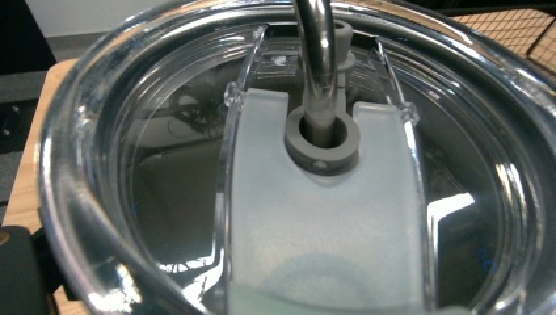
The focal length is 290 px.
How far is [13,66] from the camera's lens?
984 mm

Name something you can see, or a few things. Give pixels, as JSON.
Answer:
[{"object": "clear lid", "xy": [315, 217]}]

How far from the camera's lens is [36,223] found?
20.4 cm

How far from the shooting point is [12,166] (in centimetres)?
95.6

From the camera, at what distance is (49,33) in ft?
4.59

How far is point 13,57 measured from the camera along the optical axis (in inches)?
37.93

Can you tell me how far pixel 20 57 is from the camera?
38.12 inches

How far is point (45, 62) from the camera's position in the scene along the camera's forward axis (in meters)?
1.00

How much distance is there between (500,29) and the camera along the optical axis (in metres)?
0.47
